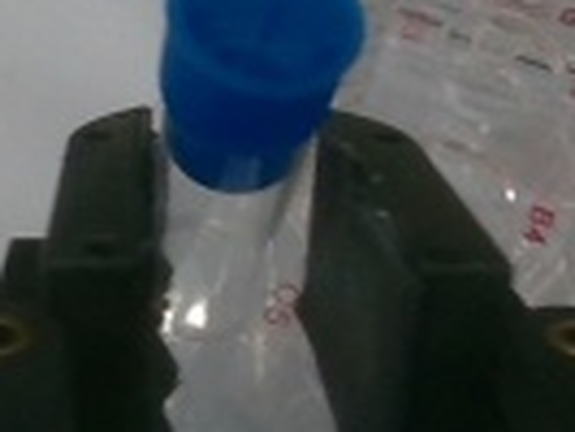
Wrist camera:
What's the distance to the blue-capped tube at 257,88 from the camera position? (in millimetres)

The blue-capped tube at 257,88 sits about 66 mm away.

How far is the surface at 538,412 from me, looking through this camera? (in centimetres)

Maybe 6.9 cm.

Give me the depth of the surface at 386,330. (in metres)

The camera is 0.081 m from the surface at 386,330.

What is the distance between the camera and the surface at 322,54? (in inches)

Somewhere near 2.6 in.

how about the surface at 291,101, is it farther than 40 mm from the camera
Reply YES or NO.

YES

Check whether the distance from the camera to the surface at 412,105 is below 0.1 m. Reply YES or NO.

NO

